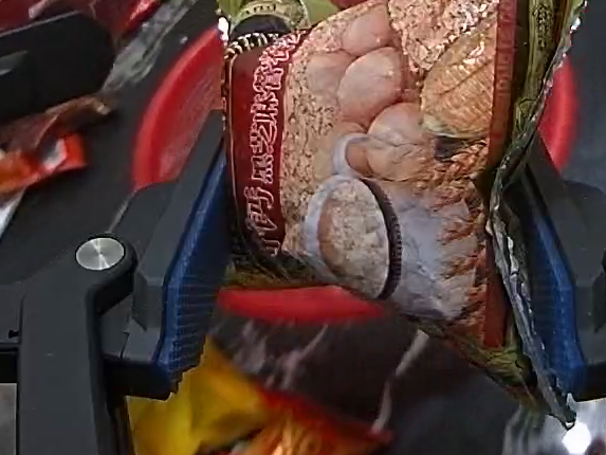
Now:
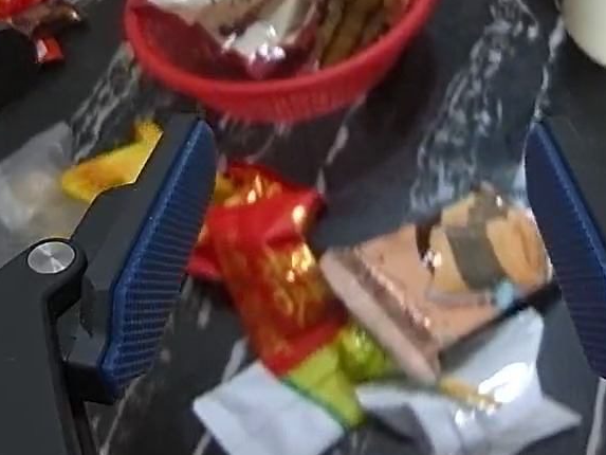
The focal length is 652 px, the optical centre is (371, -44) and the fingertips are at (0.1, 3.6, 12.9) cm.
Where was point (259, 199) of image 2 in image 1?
out of view
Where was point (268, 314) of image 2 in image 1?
out of view
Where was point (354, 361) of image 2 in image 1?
out of view
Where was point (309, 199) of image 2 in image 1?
[360, 448]
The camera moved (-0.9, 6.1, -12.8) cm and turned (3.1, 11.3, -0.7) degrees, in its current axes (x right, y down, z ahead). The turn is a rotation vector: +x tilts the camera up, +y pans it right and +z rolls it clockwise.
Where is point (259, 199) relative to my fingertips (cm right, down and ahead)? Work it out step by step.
In image 1: out of view, so can't triangulate
Depth ≈ 27.2 cm
Right of the camera ≈ -4.9 cm
Down from the camera ≈ 10.8 cm
Offset = (right, down, depth) - fingertips = (-4.9, 10.8, 27.2) - (0.1, 3.6, 12.9) = (-5.0, 7.2, 14.3) cm
Between the fingers? no
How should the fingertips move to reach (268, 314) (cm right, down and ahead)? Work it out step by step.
In image 1: out of view, so can't triangulate
Depth ≈ 23.5 cm
Right of the camera ≈ -4.2 cm
Down from the camera ≈ 14.6 cm
Offset = (right, down, depth) - fingertips = (-4.2, 14.6, 23.5) - (0.1, 3.6, 12.9) = (-4.3, 11.0, 10.6) cm
Between the fingers? no
